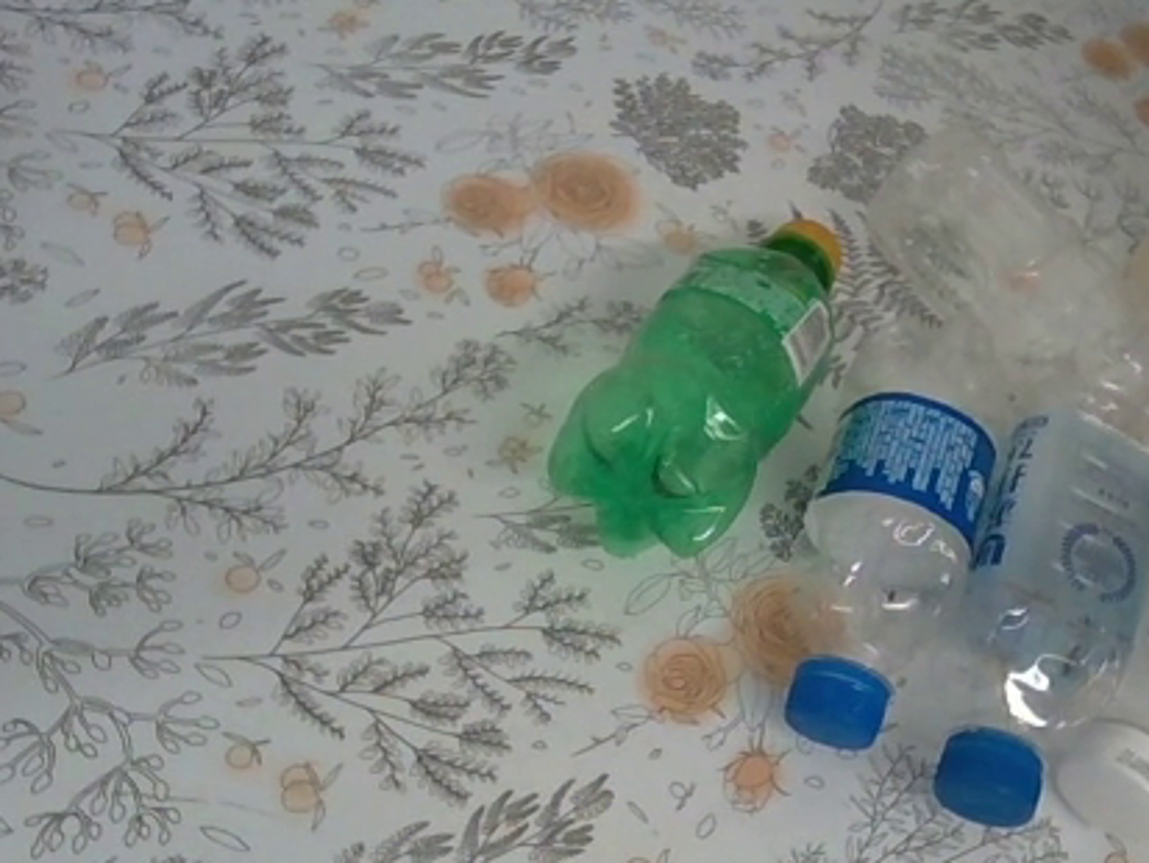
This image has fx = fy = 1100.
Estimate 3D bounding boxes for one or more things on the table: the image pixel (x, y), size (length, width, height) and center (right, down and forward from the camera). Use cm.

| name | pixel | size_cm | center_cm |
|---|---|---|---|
| green plastic bottle | [669, 444] | [15.5, 5.7, 6.7] | [5.2, -2.1, 37.6] |
| clear plastic bottle | [891, 524] | [15.3, 5.2, 5.8] | [10.2, 3.4, 35.9] |

